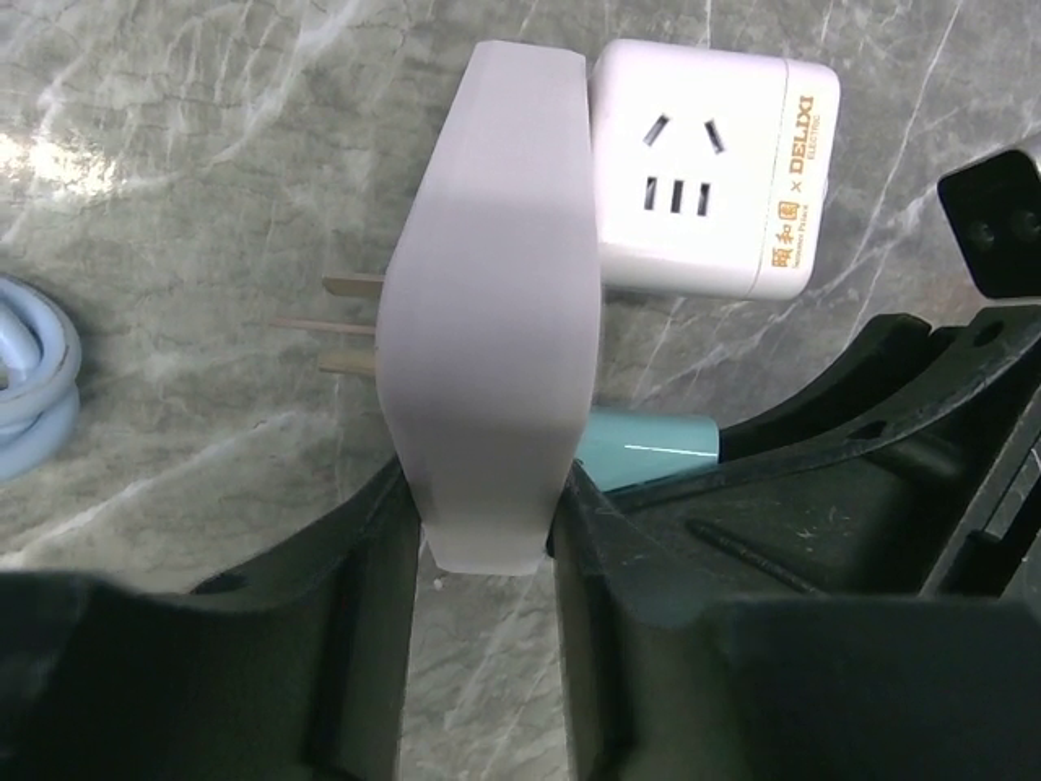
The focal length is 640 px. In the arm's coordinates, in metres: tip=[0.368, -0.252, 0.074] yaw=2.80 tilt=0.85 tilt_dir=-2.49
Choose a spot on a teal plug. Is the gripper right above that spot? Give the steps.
Teal plug: at (627, 448)
Spot straight below the gripper: (492, 470)
Error right in the picture ≈ 0.038 m
Error up in the picture ≈ 0.002 m
Picture right, in the arm's axes = (cos(yaw), sin(yaw)) = (cos(2.80), sin(2.80)) = (-0.942, 0.335)
Picture up, in the arm's axes = (-sin(yaw), cos(yaw)) = (-0.335, -0.942)
Move = error right · picture right + error up · picture up = 0.038 · (-0.942, 0.335) + 0.002 · (-0.335, -0.942) = (-0.036, 0.011) m
Target = tip + move = (0.368, -0.252) + (-0.036, 0.011) = (0.332, -0.241) m
Distance to move = √((-0.036)² + 0.011²) = 0.038 m
Lined up (within 0.02 m)? 0.038 ≥ 0.02, so no
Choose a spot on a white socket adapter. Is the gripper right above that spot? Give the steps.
White socket adapter: at (709, 139)
Spot straight below the gripper: (492, 470)
Error right in the picture ≈ 0.049 m
Error up in the picture ≈ 0.077 m
Picture right, in the arm's axes = (cos(yaw), sin(yaw)) = (cos(2.80), sin(2.80)) = (-0.942, 0.335)
Picture up, in the arm's axes = (-sin(yaw), cos(yaw)) = (-0.335, -0.942)
Move = error right · picture right + error up · picture up = 0.049 · (-0.942, 0.335) + 0.077 · (-0.335, -0.942) = (-0.072, -0.056) m
Target = tip + move = (0.368, -0.252) + (-0.072, -0.056) = (0.296, -0.308) m
Distance to move = √((-0.072)² + (-0.056)²) = 0.091 m
Lined up (within 0.02 m)? 0.091 ≥ 0.02, so no
